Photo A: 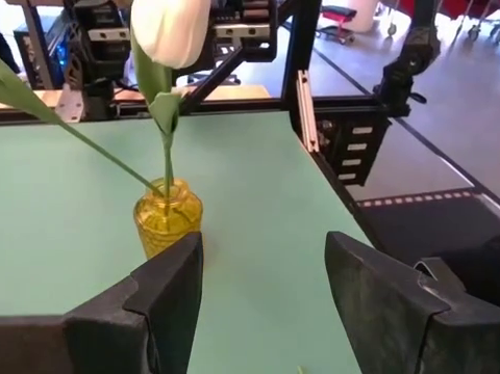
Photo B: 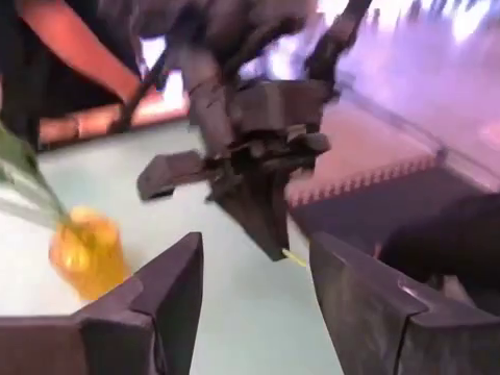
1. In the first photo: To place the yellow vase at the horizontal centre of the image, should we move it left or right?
right
